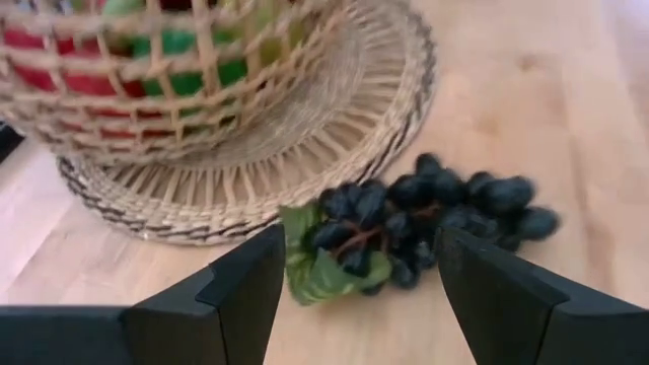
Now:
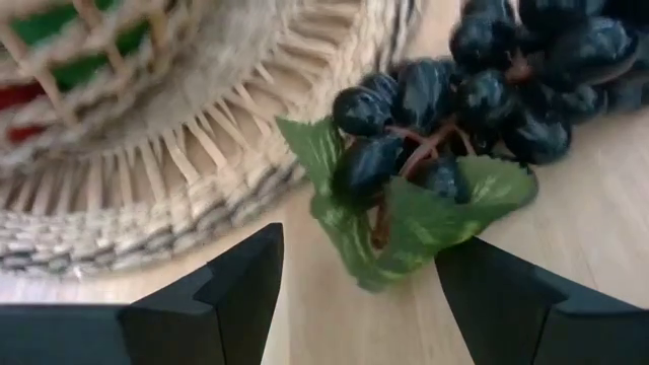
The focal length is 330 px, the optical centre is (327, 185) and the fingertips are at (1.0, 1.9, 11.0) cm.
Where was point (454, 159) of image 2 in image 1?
[367, 250]
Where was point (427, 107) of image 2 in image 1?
[366, 216]
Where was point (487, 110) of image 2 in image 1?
[395, 231]
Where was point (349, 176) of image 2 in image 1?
[312, 239]
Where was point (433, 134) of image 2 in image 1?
[368, 231]
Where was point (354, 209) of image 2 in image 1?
[312, 256]
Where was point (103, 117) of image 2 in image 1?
[199, 140]
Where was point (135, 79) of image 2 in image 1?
[225, 122]
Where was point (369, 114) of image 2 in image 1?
[336, 208]
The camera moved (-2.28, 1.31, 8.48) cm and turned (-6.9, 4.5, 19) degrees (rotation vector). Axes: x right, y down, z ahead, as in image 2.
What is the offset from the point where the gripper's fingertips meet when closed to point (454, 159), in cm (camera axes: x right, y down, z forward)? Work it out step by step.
Match in image 1: (367, 250)
Lens distortion: small
Corrected for the turn = (367, 250) rotated by (6.9, -4.5, -19) degrees = (353, 198)
Parallax in x = 353 - 454 = -101 px
Pixels from centre = 353 - 327 = 26 px
Depth = (focal length × move right - pixels from centre × move ahead) / parallax = (330 × (-2.28) - 26 × 8.48) / (-101) = (-752.4 - 220.48) / (-101) = -972.88 / (-101) = 9.6 cm
Right of the camera = (x - centre x) × depth / focal length = (454 - 327) × 9.6 / 330 = 3.7 cm
Down from the camera = (y - centre y) × depth / focal length = (159 - 185) × 9.6 / 330 = -0.8 cm
Offset = (right, down, depth) - fingertips = (3.7, -0.8, 9.6) - (1.0, 1.9, 11.0) = (2.7, -2.7, -1.4) cm
Would closing now pinch that exact spot? no
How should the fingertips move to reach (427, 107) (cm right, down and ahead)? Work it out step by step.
Match in image 1: (366, 216)
Lens distortion: small
Corrected for the turn = (366, 216) rotated by (6.9, -4.5, -19) degrees = (342, 167)
Parallax in x = 342 - 427 = -85 px
Pixels from centre = 342 - 327 = 15 px
Depth = (focal length × move right - pixels from centre × move ahead) / parallax = (330 × (-2.28) - 15 × 8.48) / (-85) = (-752.4 - 127.2) / (-85) = -879.6 / (-85) = 10.3 cm
Right of the camera = (x - centre x) × depth / focal length = (427 - 327) × 10.3 / 330 = 3.1 cm
Down from the camera = (y - centre y) × depth / focal length = (107 - 185) × 10.3 / 330 = -2.4 cm
Offset = (right, down, depth) - fingertips = (3.1, -2.4, 10.3) - (1.0, 1.9, 11.0) = (2.1, -4.3, -0.7) cm
Would closing now pinch that exact spot? no
